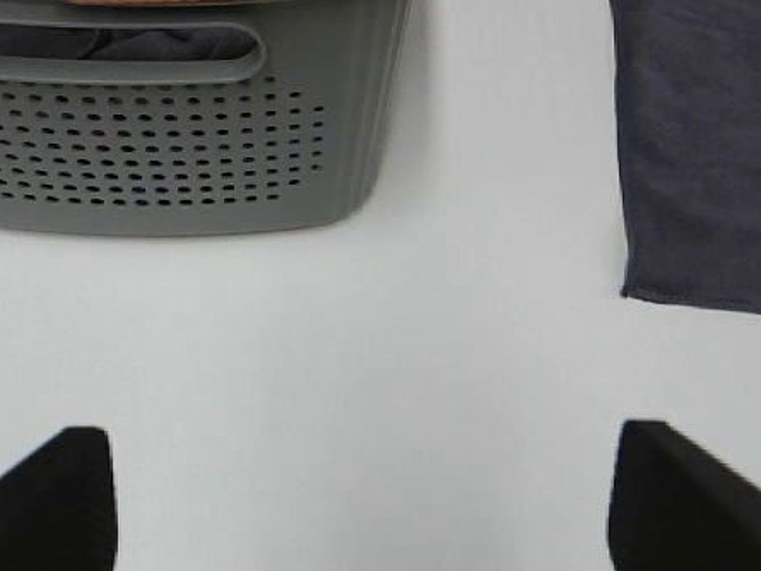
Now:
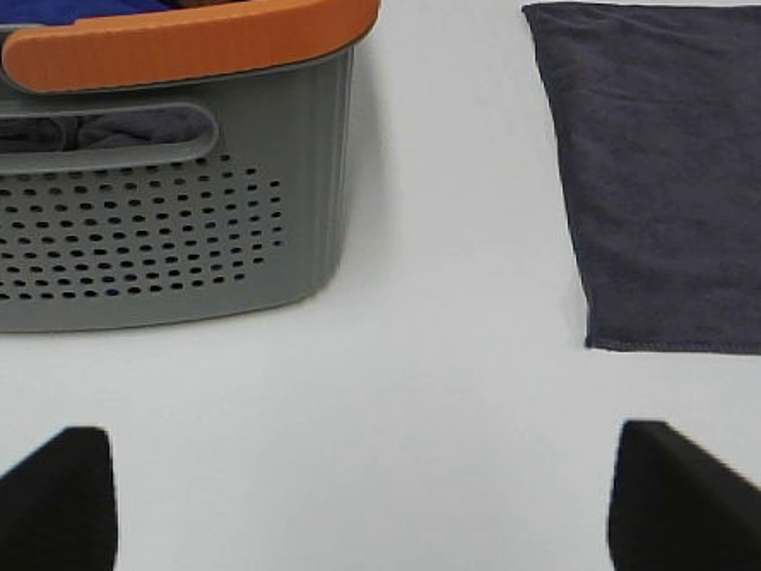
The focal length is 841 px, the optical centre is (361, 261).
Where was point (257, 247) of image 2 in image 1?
[294, 169]
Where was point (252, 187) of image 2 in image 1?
[295, 110]
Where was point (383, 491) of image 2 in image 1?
[403, 428]
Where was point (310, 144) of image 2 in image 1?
[360, 71]
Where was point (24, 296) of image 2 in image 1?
[51, 199]
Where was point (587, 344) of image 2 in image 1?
[623, 293]
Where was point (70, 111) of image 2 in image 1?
[110, 24]
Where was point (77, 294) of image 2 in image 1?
[106, 201]
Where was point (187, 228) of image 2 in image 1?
[223, 146]
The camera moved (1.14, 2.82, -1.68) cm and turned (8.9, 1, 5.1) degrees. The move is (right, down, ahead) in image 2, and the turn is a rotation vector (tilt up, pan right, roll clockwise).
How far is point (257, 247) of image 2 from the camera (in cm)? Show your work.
In image 1: (294, 169)
Lens distortion: small
Corrected for the turn = (294, 169) rotated by (-8.9, -1, -5.1) degrees = (277, 307)
Parallax in y = 307 − 247 = 60 px
Pixels from centre = 307 − 261 = 46 px
Depth = (focal length × move down − pixels from centre × move ahead) / parallax = (841 × 2.82 − 46 × (-1.68)) / 60 = (2371.62 − (-77.28)) / 60 = 2448.9 / 60 = 40.8 cm
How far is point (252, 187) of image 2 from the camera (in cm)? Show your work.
In image 1: (295, 110)
Lens distortion: small
Corrected for the turn = (295, 110) rotated by (-8.9, -1, -5.1) degrees = (274, 249)
Parallax in y = 249 − 187 = 62 px
Pixels from centre = 249 − 261 = -12 px
Depth = (focal length × move down − pixels from centre × move ahead) / parallax = (841 × 2.82 − (-12) × (-1.68)) / 62 = (2371.62 − 20.16) / 62 = 2351.46 / 62 = 37.9 cm
